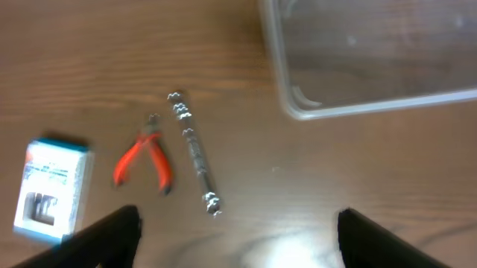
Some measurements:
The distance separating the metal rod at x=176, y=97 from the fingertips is 25.9 cm.
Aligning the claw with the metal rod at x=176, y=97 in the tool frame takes 8.6 cm left and 2.7 cm down.
